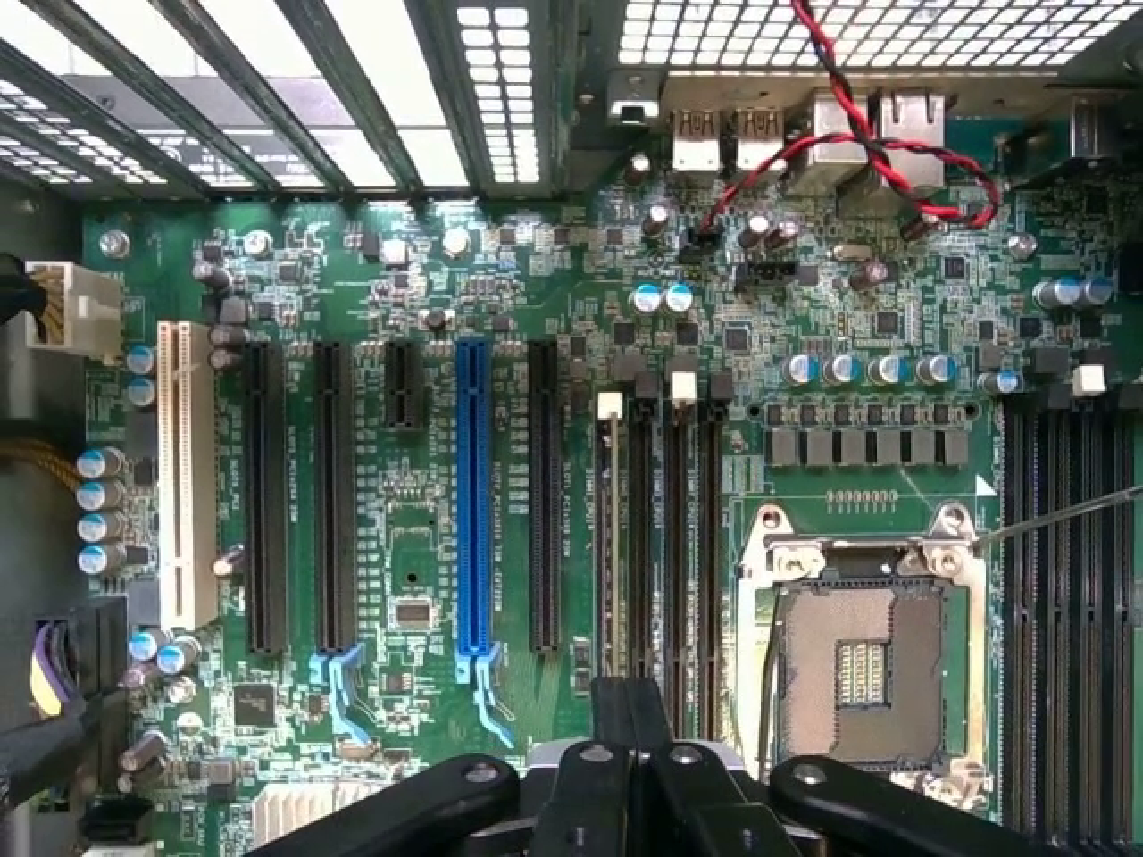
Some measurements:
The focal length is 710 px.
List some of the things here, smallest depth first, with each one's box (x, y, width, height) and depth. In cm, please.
- white PCI slot: [157, 321, 63, 309]; 19.2 cm
- blue and silver capacitor: [75, 480, 50, 32]; 19.8 cm
- black PCIe slot: [313, 343, 44, 310]; 19.9 cm
- blue and silver capacitor: [125, 345, 32, 30]; 19.9 cm
- black RAM slot: [384, 339, 41, 91]; 19.9 cm
- blue and silver capacitor: [75, 446, 50, 34]; 19.9 cm
- blue and silver capacitor: [129, 628, 42, 34]; 20.0 cm
- black PCIe slot: [529, 341, 34, 312]; 20.0 cm
- blue and silver capacitor: [77, 511, 50, 34]; 20.0 cm
- blue and silver capacitor: [155, 636, 47, 39]; 20.0 cm
- blue PCIe slot: [455, 339, 38, 320]; 20.1 cm
- blue and silver capacitor: [780, 354, 38, 32]; 20.3 cm
- blue and silver capacitor: [822, 354, 39, 32]; 20.3 cm
- black PCIe slot: [243, 343, 45, 312]; 20.4 cm
- blue and silver capacitor: [868, 355, 37, 31]; 20.4 cm
- blue and silver capacitor: [1032, 277, 48, 34]; 20.4 cm
- blue and silver capacitor: [916, 354, 41, 32]; 20.4 cm
- black PCIe slot: [697, 405, 26, 336]; 20.7 cm
- black PCIe slot: [663, 409, 26, 328]; 20.8 cm

